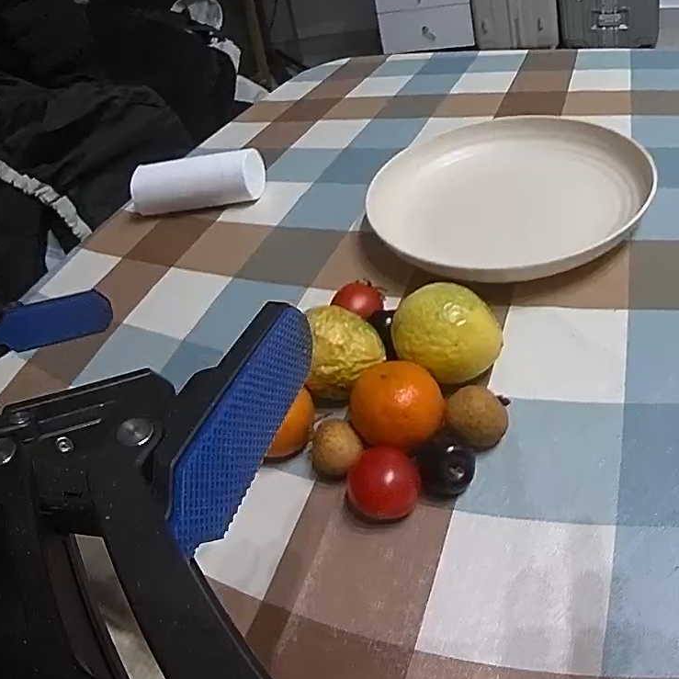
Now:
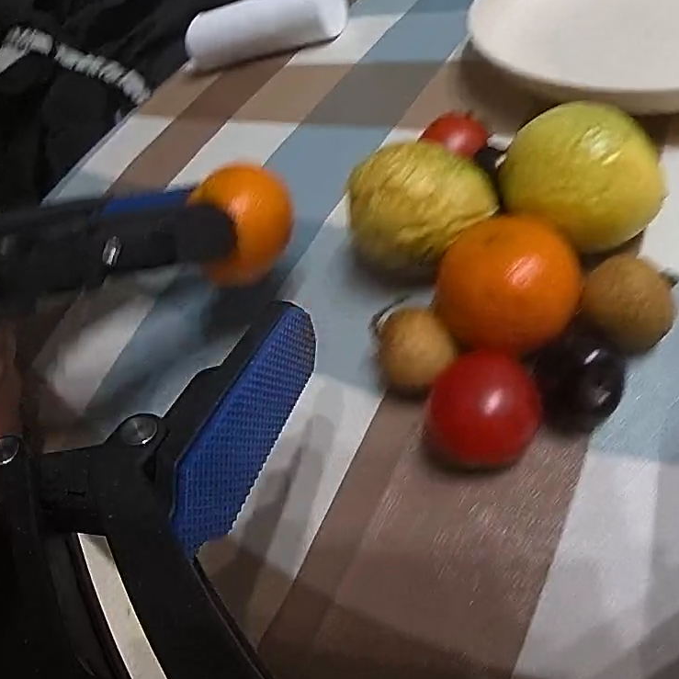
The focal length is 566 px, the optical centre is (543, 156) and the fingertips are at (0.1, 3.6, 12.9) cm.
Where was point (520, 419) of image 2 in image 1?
[408, 488]
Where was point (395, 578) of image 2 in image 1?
[332, 594]
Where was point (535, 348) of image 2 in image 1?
[414, 445]
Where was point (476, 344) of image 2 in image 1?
[376, 442]
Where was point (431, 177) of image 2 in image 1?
[343, 332]
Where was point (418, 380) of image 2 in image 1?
[339, 466]
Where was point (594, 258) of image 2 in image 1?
[452, 388]
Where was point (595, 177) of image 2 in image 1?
[451, 335]
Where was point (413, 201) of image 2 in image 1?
[331, 348]
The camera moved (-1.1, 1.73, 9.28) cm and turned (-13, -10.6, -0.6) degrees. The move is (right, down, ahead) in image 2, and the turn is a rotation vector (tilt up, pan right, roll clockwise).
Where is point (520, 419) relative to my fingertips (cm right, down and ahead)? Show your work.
In image 1: (408, 488)
Lens distortion: too large to triangulate
Depth by eye ≈ 13.7 cm
Right of the camera ≈ -0.6 cm
Down from the camera ≈ 6.9 cm
Offset = (right, down, depth) − fingertips = (-0.6, 6.9, 13.7) − (0.1, 3.6, 12.9) = (-0.7, 3.3, 0.8) cm
If I closed now, would that point be between the fingertips? no
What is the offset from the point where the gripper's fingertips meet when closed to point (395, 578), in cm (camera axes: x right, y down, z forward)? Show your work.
In image 1: (332, 594)
Lens distortion: too large to triangulate
Depth by eye ≈ 11.9 cm
Right of the camera ≈ -4.1 cm
Down from the camera ≈ 11.5 cm
Offset = (right, down, depth) − fingertips = (-4.1, 11.5, 11.9) − (0.1, 3.6, 12.9) = (-4.2, 7.9, -1.0) cm
If I closed now, would that point be between the fingertips? no
